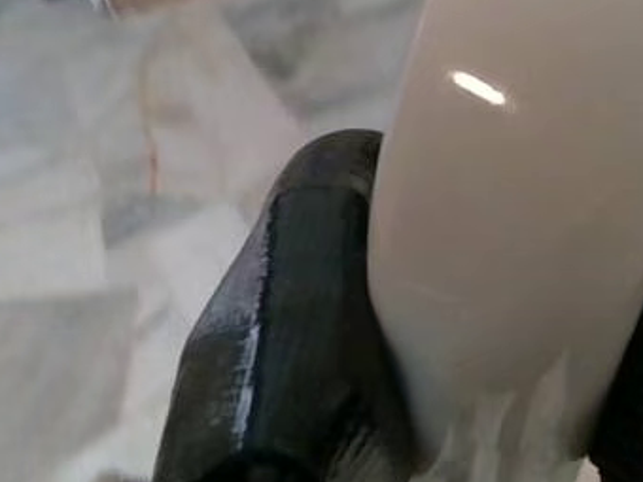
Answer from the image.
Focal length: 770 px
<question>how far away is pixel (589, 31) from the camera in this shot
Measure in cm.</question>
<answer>~7.8 centimetres</answer>
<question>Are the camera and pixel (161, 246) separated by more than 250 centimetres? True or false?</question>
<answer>false</answer>
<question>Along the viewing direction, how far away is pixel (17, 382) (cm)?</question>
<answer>~100.7 centimetres</answer>
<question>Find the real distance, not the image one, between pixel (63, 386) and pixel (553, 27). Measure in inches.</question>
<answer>~38.9 inches</answer>
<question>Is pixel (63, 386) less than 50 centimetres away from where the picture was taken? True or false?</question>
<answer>false</answer>
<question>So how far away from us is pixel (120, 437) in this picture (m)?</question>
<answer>~0.925 metres</answer>
